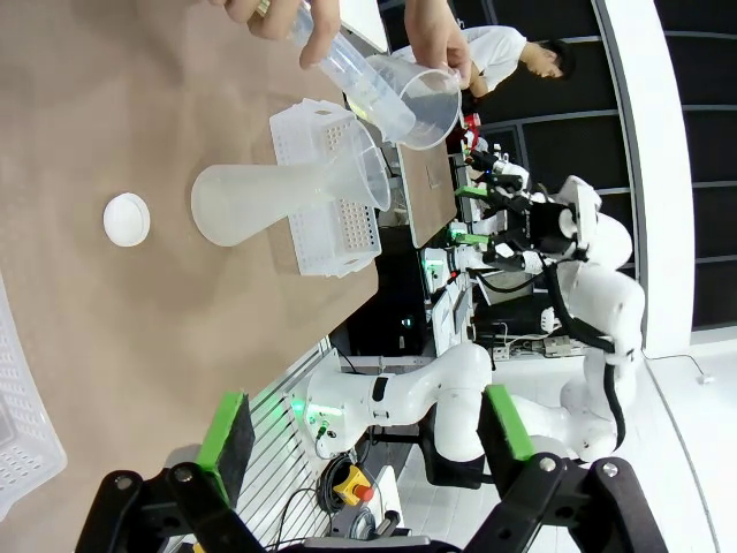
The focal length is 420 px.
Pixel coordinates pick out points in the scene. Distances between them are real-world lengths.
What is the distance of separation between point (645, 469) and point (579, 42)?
4.136 meters

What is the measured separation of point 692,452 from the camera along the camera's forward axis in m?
2.363

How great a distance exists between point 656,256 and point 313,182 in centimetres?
442.2

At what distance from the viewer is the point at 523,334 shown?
14.289 ft

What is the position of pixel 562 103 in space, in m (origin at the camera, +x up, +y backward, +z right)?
(1.937, -3.844, 2.086)

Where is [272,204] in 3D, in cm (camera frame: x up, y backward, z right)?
(8.7, -44.3, -10.4)

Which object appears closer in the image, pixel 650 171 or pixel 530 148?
pixel 650 171

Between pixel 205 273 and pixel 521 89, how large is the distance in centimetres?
449.5

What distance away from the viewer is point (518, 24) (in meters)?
3.731

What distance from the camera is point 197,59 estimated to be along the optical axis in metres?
0.470

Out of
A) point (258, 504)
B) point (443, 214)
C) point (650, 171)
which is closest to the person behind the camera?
point (258, 504)

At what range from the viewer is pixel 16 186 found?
0.254 meters

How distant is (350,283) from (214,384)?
429mm

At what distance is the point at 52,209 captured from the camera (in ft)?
0.950

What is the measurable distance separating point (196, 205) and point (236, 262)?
0.336 feet

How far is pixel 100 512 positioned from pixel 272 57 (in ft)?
2.405

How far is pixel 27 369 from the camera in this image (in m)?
0.206

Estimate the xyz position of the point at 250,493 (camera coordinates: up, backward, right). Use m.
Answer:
(-0.391, -0.692, -0.218)

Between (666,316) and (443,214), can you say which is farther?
(666,316)

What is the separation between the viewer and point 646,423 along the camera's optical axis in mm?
2872

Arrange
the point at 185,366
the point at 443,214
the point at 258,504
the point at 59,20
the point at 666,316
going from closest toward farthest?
the point at 59,20 → the point at 185,366 → the point at 258,504 → the point at 443,214 → the point at 666,316

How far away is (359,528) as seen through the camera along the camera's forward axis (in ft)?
3.107

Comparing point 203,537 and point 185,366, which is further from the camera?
point 185,366
